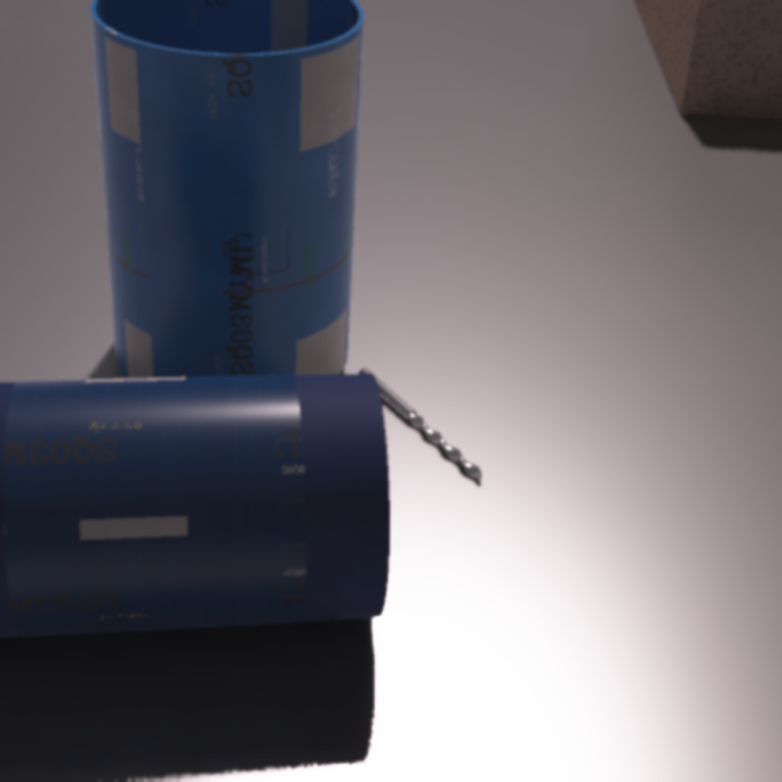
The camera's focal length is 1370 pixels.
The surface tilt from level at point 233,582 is 89°.
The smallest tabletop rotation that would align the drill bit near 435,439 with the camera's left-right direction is 57°.
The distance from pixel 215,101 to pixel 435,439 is 9.1 centimetres.
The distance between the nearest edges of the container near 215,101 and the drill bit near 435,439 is 0.5 centimetres.
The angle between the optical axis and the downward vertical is 57°.
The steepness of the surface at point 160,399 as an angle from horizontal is 0°.
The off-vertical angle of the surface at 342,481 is 45°.
